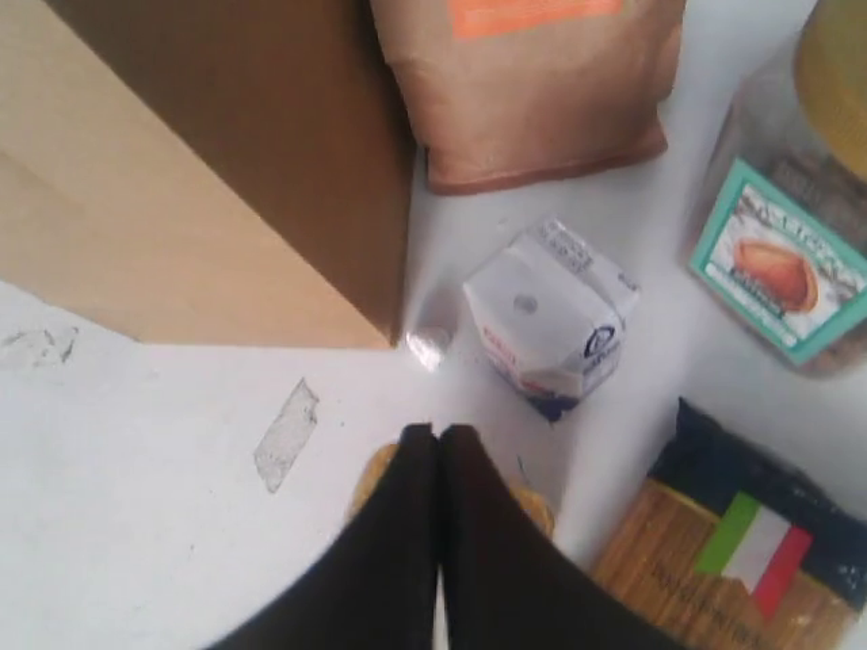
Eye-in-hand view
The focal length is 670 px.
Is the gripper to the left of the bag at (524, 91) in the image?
yes

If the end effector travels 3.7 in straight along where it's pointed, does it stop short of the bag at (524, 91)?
yes

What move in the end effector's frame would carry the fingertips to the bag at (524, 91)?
1.5 in to the right, then 2.1 in up, then 7.6 in forward

